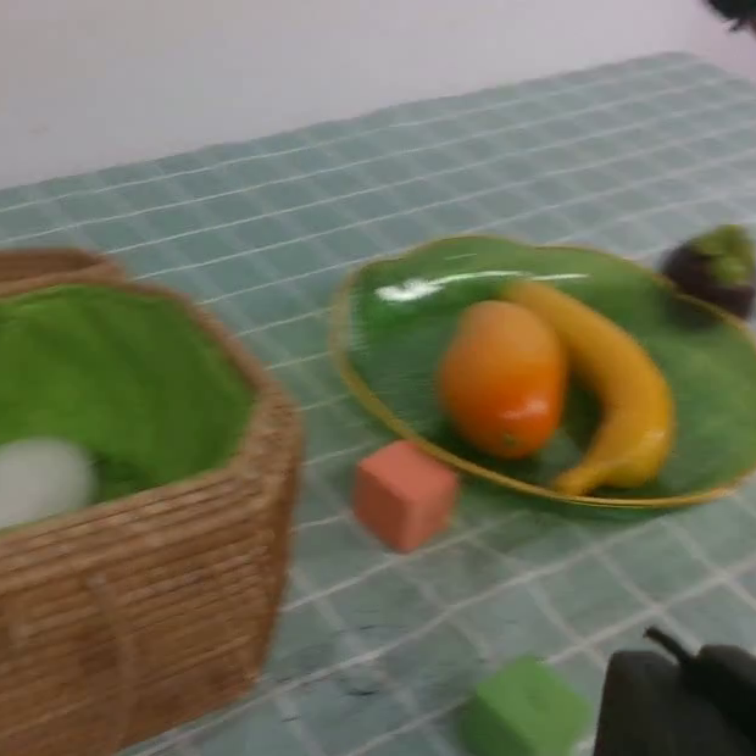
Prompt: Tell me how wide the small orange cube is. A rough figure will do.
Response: 5 cm

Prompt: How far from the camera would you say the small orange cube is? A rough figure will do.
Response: 54 cm

